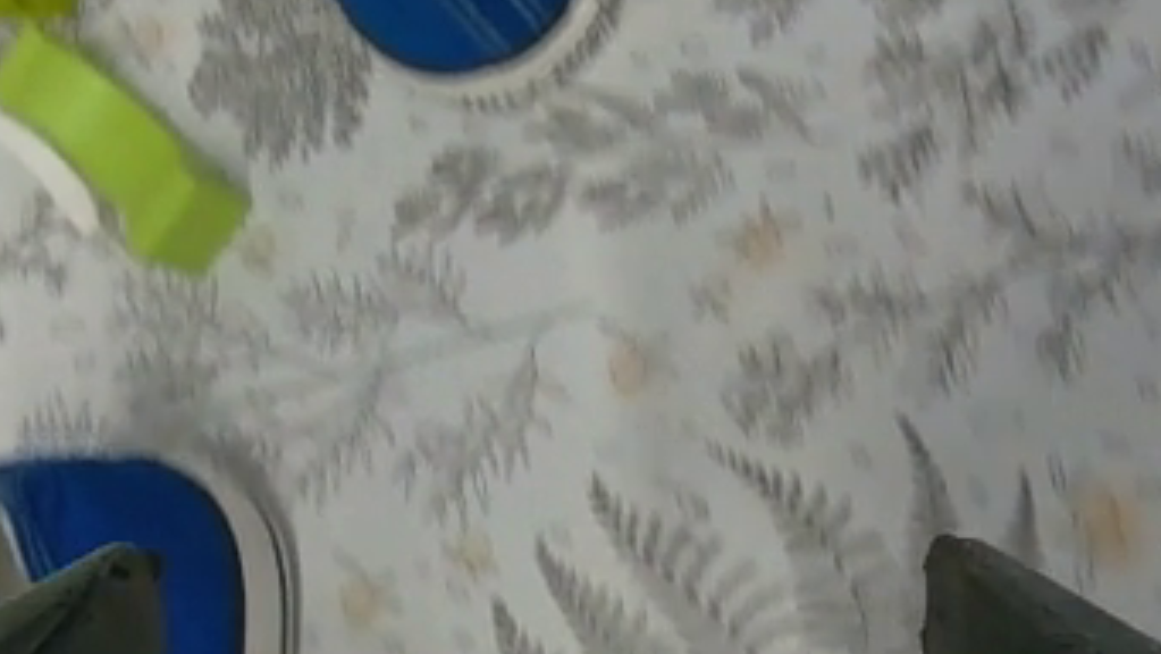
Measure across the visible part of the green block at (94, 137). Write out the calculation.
Physical size ≈ 7.9 cm
Edges: (4, 56), (219, 250)
Apparent size = √((219 - 4)² + (250 - 56)²) = 290 px
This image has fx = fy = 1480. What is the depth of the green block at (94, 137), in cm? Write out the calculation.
Depth = focal length · physical size / apparent size = 1480 · 7.9 / 290 = 40.3 cm
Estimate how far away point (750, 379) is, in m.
0.333
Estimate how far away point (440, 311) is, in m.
0.363
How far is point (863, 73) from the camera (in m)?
0.331
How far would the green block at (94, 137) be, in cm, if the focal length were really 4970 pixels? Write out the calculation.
Depth = focal length · physical size / apparent size = 4970 · 7.9 / 290 = 135.4 cm
